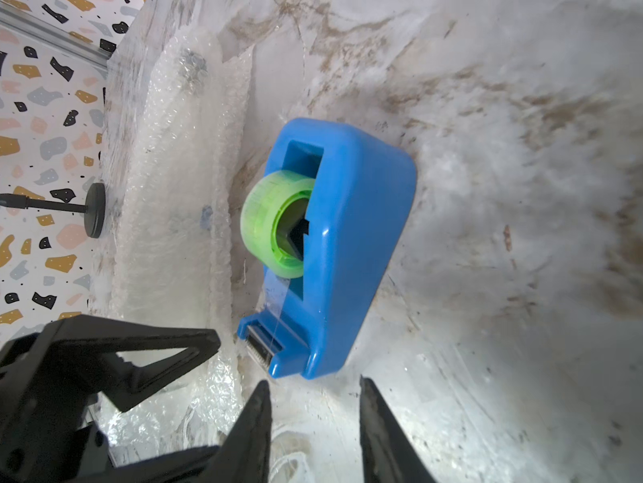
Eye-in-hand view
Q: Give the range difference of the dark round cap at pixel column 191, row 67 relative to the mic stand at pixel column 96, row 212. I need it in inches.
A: Just about -13.3 inches.
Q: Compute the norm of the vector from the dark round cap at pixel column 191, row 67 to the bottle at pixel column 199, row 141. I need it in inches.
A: My estimate is 2.2 inches.
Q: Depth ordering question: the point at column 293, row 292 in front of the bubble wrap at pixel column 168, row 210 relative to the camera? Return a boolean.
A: true
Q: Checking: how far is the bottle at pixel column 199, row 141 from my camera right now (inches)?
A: Maybe 8.5 inches.
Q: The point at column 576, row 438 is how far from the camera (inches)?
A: 3.6 inches, roughly.
